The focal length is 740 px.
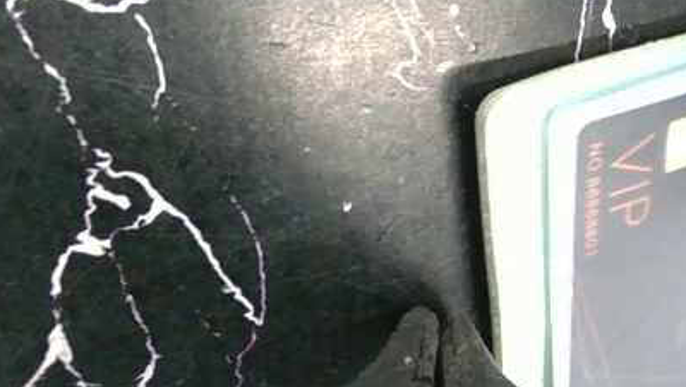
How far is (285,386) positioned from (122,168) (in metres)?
0.053

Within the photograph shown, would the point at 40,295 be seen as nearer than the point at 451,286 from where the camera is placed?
Yes

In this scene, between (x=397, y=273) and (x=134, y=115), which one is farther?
(x=397, y=273)

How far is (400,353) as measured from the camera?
0.113 meters

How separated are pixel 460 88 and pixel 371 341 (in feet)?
0.173

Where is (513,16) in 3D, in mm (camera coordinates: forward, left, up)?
(126, -29, 30)

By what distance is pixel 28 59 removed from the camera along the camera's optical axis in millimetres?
107

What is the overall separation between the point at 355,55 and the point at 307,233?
1.26 inches

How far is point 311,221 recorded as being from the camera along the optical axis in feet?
0.429

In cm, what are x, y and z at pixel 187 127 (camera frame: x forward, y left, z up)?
(11.7, 2.3, 1.0)

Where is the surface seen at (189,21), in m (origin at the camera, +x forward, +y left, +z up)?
(0.111, 0.021, 0.024)

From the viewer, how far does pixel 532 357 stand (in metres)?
0.150

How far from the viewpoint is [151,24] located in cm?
11.0

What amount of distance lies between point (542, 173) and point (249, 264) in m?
0.055

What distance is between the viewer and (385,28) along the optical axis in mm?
120

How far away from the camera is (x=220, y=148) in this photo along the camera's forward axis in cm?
12.0

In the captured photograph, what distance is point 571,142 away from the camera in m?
0.131

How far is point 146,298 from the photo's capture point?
5.01 inches

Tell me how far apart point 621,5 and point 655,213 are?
1.68 inches
